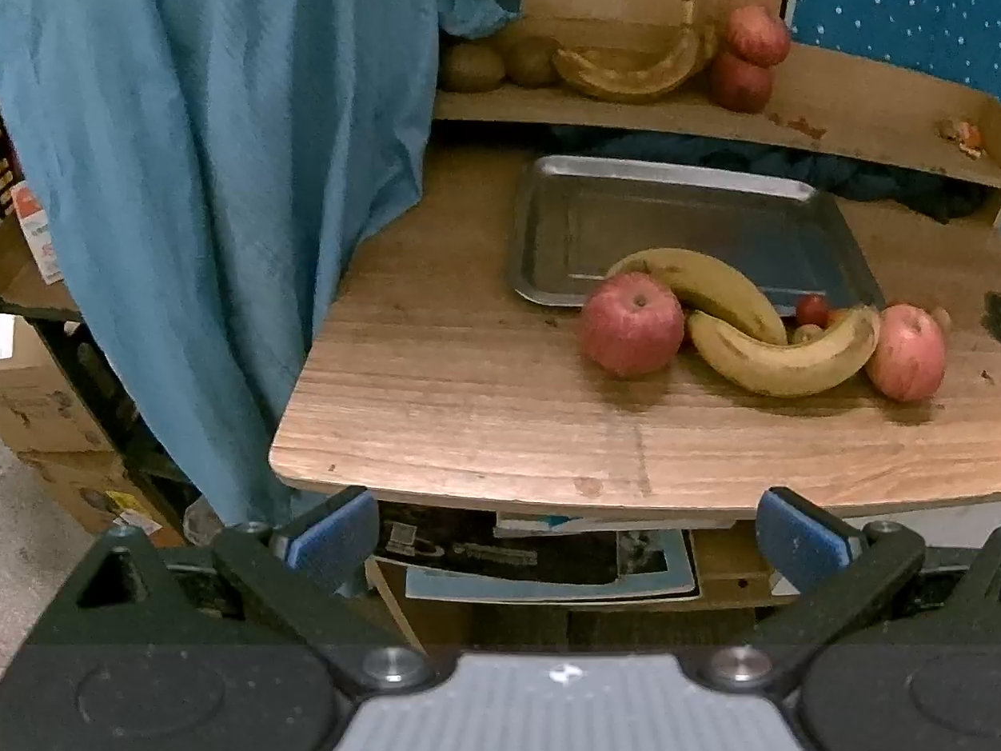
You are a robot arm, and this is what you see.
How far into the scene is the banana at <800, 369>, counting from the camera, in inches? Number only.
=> 13.9
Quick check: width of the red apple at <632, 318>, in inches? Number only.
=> 2.5
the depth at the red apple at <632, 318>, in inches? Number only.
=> 13.5
